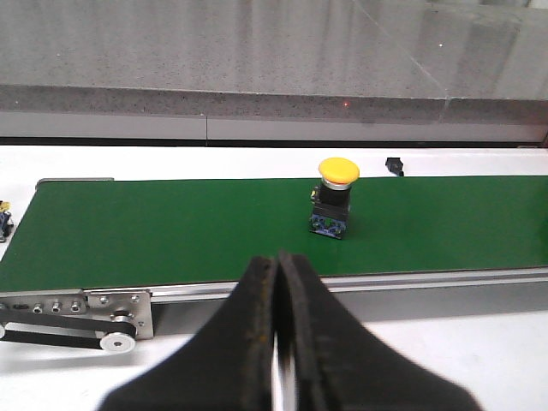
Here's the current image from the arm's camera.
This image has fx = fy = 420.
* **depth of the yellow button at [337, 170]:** 38.5 cm
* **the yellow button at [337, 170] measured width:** 3.7 cm
